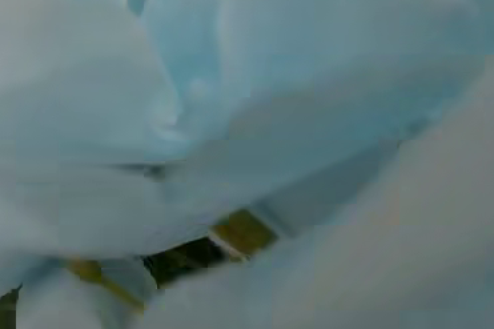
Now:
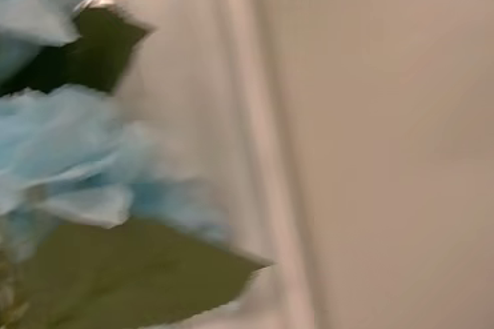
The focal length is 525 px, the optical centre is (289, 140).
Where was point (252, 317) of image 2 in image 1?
out of view
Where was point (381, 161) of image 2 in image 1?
out of view
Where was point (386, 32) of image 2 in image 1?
out of view
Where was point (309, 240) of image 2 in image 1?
out of view
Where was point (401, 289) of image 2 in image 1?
out of view
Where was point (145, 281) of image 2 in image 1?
out of view
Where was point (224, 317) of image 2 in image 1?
out of view
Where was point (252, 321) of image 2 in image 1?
out of view
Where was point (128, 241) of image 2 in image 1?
out of view
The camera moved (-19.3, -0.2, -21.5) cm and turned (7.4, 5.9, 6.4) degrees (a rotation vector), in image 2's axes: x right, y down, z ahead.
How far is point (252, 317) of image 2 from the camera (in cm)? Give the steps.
Match in image 1: out of view, so can't triangulate
Estimated depth ≈ 29.9 cm
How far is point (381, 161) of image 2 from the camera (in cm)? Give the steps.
Match in image 1: out of view, so can't triangulate
Estimated depth ≈ 31.8 cm
